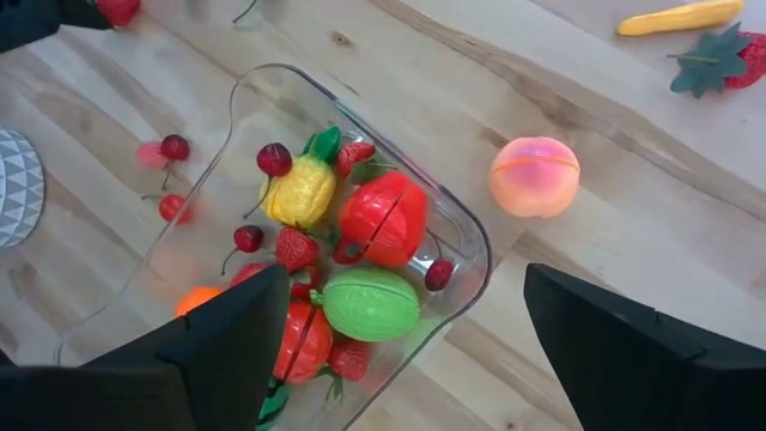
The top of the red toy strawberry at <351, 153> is 3.4 cm above the tabletop.
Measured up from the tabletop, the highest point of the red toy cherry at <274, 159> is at 5.8 cm.
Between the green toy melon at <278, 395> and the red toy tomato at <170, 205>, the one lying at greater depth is the red toy tomato.
